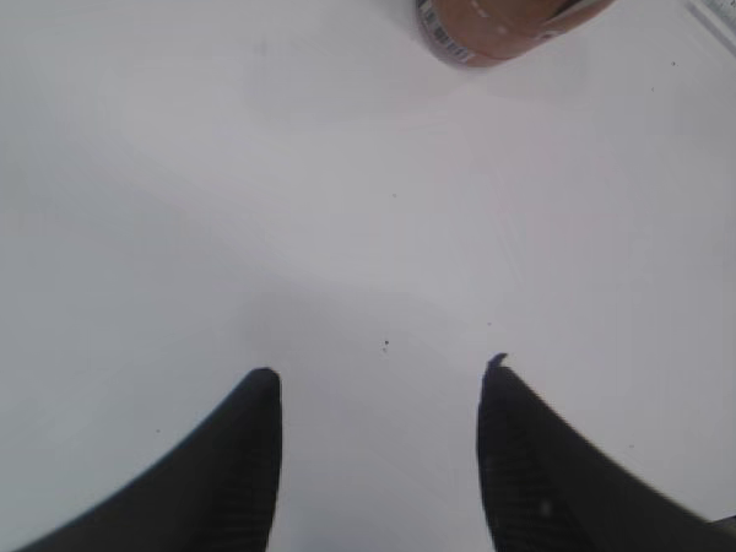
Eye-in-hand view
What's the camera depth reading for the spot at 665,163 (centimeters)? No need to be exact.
30 cm.

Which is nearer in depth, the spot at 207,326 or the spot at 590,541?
The spot at 590,541.

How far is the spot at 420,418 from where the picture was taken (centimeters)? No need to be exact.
28 cm.

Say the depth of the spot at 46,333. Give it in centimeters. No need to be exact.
24 cm.

